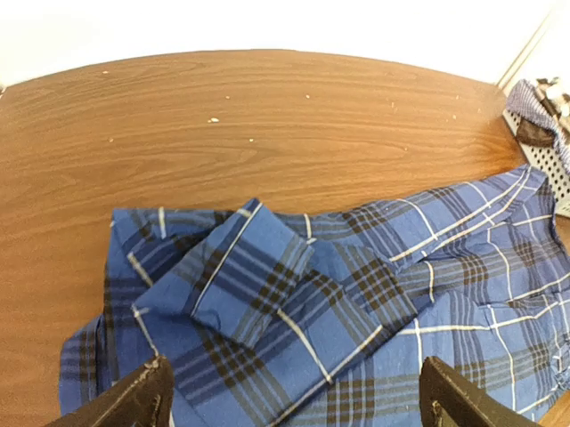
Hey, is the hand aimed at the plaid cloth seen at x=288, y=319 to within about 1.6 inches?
nope
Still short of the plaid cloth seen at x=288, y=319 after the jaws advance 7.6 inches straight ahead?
nope
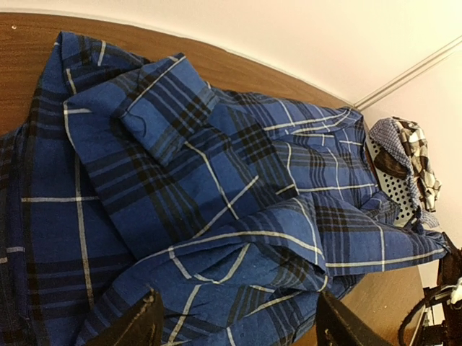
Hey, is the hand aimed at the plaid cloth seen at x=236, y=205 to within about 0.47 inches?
nope
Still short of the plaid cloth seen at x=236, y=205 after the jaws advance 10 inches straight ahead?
nope
